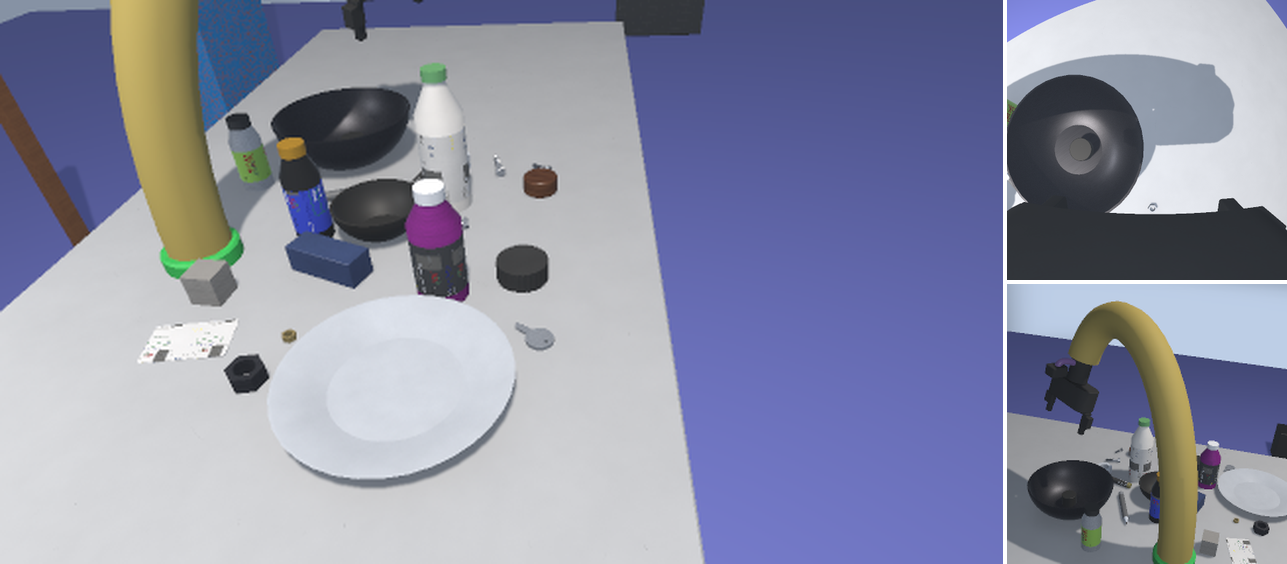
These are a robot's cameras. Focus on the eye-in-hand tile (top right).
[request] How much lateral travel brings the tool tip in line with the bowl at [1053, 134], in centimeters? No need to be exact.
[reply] left: 15 cm
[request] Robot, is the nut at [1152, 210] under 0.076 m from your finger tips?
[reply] no
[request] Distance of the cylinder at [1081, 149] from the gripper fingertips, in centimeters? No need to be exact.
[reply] 17 cm
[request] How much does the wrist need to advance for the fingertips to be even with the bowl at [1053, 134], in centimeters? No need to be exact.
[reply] 16 cm
